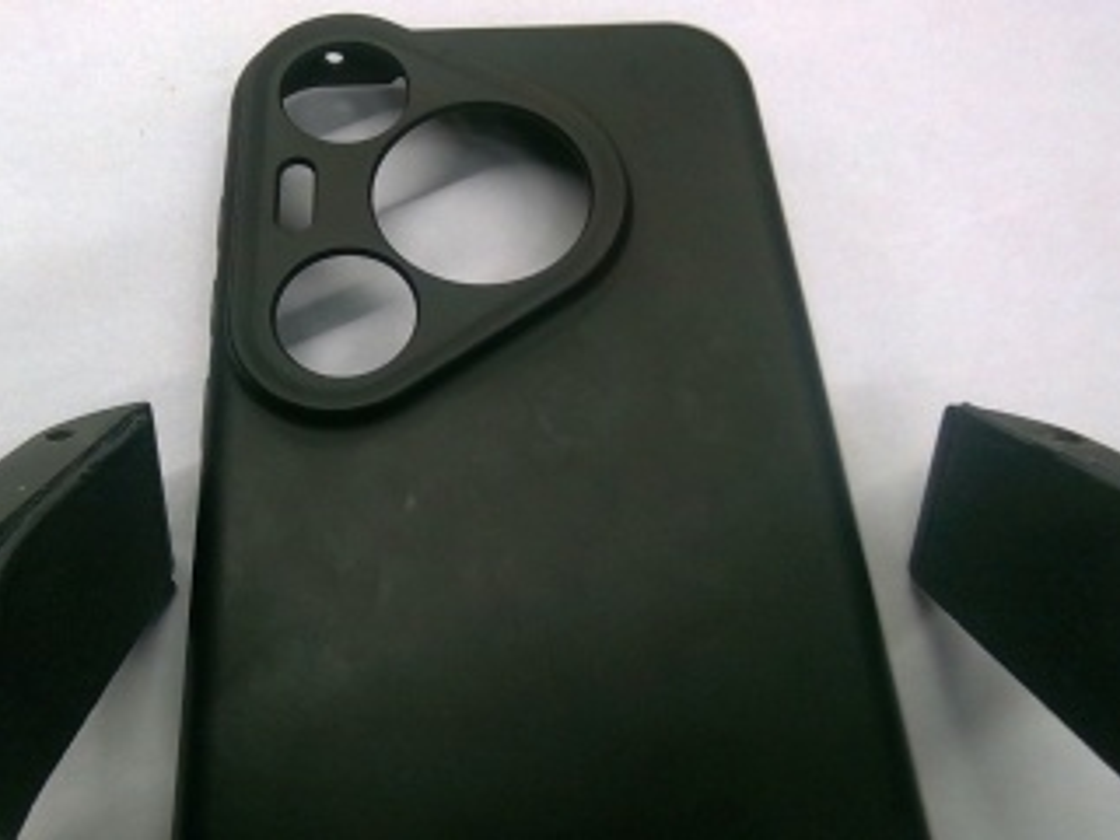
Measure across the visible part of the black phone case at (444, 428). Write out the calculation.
Actual span: about 7.6 cm
Edges: (208, 428), (831, 428)
Span in pixels = 831 - 208 = 623 px
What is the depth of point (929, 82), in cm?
12.4
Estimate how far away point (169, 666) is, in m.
0.083
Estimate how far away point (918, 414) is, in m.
0.103
